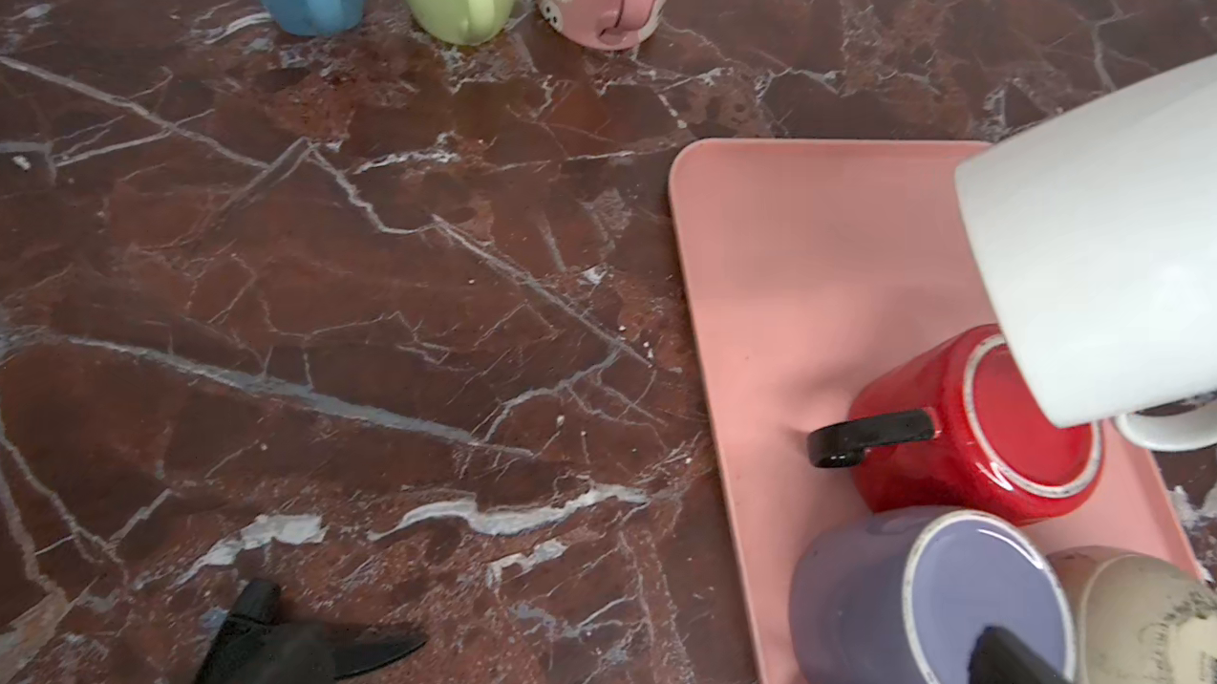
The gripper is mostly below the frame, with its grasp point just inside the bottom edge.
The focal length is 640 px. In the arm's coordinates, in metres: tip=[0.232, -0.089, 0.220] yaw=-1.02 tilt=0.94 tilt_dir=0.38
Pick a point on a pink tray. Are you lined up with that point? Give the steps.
Pink tray: at (822, 234)
Where the gripper would land if lowered straight down: (536, 653)
Error right in the picture: about 0.161 m
Error up in the picture: about 0.218 m
Picture right, in the arm's axes = (cos(yaw), sin(yaw)) = (cos(-1.02), sin(-1.02)) = (0.523, -0.852)
Picture up, in the arm's axes = (-sin(yaw), cos(yaw)) = (0.852, 0.523)
Move = error right * picture right + error up * picture up = 0.161 * (0.523, -0.852) + 0.218 * (0.852, 0.523) = (0.270, -0.023) m
New position = tip + move = (0.232, -0.089) + (0.270, -0.023) = (0.502, -0.112) m
Distance to move = sqrt(0.270^2 + (-0.023)^2) = 0.271 m
Lined up (within 0.02 m)? 0.271 >= 0.02, so no
